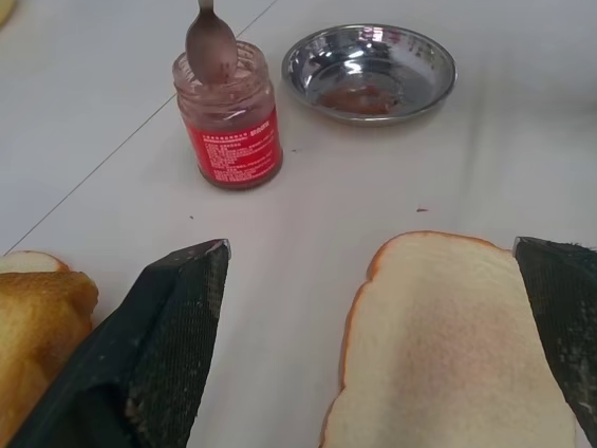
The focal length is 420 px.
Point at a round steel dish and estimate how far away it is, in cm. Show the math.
Position in the image: (362, 74)
Endpoints: (282, 75), (455, 75)
Size in the image = 455 - 282 = 173 px
Physical size ≈ 13.6 cm
Depth = focal length × physical size / size in the image = 420 × 13.6 / 173 = 33.0 cm
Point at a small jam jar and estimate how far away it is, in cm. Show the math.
Position in the image: (230, 116)
Endpoints: (186, 127), (274, 108)
Size in the image = √((274 - 186)² + (127 - 108)²) = 90 px
Physical size ≈ 5.2 cm
Depth = focal length × physical size / size in the image = 420 × 5.2 / 90 = 24.3 cm
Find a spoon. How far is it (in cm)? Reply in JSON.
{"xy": [209, 38], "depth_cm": 21.1}
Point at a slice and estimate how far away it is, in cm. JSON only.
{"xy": [449, 386], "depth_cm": 18.1}
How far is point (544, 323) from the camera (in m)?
0.09
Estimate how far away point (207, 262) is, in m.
0.09
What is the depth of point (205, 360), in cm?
8.2
